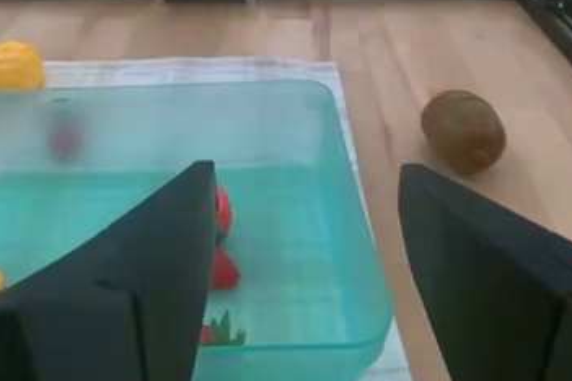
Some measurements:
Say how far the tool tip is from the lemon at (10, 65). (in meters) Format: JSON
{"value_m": 0.384}
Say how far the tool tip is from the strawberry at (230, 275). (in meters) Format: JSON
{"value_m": 0.194}
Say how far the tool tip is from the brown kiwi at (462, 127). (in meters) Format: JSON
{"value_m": 0.283}
